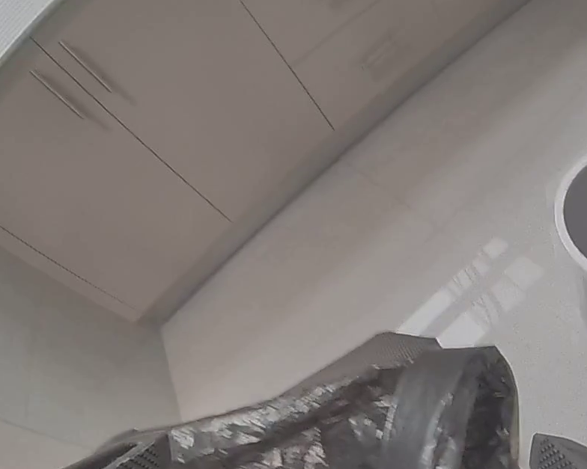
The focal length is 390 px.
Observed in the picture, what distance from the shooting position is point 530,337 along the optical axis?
21.90 inches

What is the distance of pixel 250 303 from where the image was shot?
1016 millimetres

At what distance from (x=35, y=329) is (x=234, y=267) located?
0.563 metres

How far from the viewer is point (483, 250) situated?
2.325 ft

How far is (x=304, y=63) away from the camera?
0.919 meters

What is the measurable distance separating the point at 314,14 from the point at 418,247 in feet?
1.977

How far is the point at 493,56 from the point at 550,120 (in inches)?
14.92

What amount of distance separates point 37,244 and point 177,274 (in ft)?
1.236

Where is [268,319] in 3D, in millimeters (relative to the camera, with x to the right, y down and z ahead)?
(-63, 207, 944)

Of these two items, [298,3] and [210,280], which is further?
[210,280]

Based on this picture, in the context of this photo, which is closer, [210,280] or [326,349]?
[326,349]

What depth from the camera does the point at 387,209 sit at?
0.930 metres

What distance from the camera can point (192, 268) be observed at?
44.28 inches

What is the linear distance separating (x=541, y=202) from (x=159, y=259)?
3.081 ft

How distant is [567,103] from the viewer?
782 millimetres

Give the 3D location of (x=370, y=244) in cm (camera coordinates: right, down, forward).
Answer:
(17.9, 2.4, 89.3)

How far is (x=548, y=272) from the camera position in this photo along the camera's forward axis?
0.599 meters

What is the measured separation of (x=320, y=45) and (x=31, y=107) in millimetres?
675

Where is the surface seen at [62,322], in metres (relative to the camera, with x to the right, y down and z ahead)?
(-0.547, 0.198, 0.838)

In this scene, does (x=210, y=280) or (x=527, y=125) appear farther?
(x=210, y=280)

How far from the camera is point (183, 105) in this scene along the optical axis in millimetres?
863
